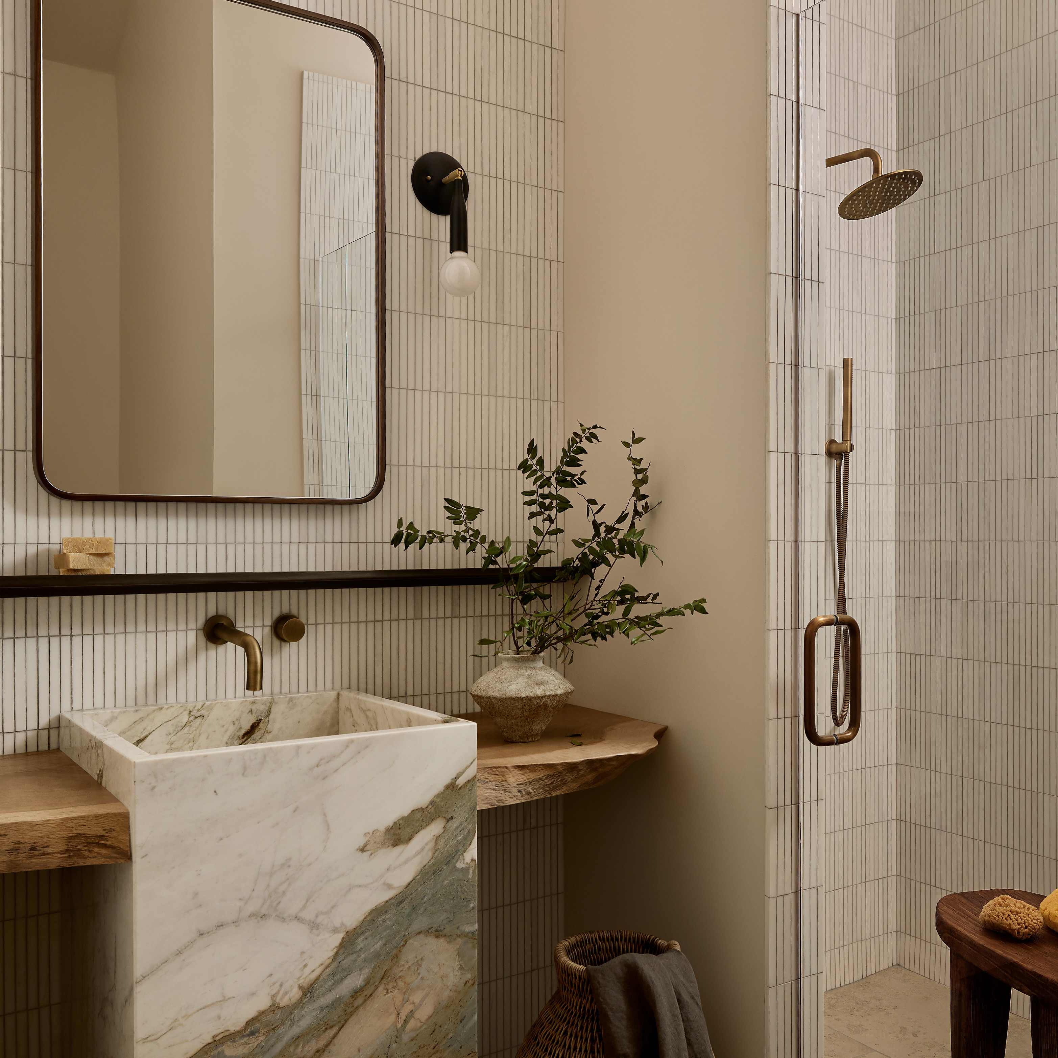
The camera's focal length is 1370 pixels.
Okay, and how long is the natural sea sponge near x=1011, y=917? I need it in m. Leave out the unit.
0.1

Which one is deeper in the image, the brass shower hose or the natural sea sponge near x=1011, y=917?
brass shower hose

